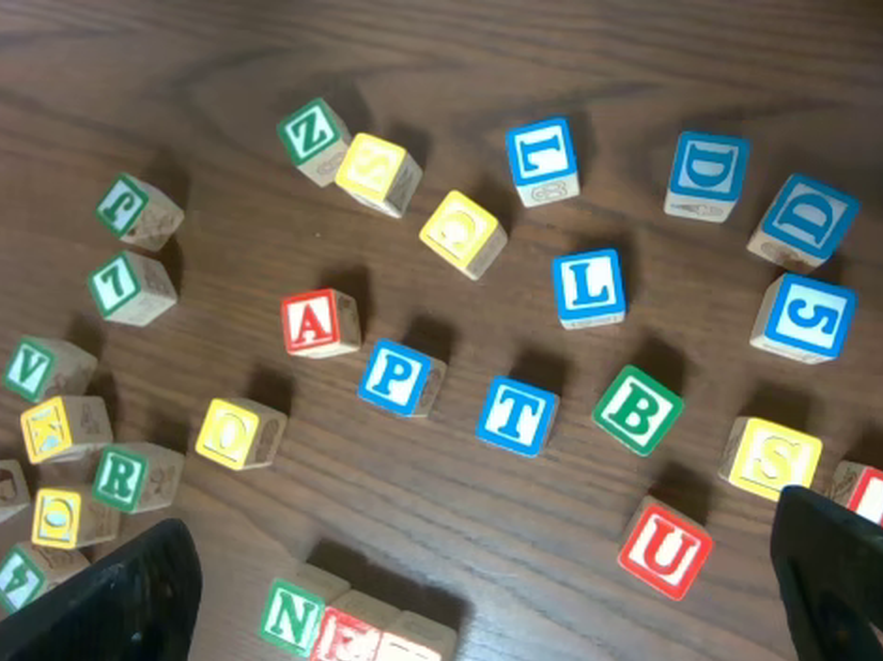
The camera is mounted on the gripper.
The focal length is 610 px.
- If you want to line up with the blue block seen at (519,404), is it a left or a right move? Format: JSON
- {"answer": "right"}
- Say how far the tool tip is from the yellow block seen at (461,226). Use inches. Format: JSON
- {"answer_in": 8.7}
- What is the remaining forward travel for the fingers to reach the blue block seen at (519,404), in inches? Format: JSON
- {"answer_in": 6.7}
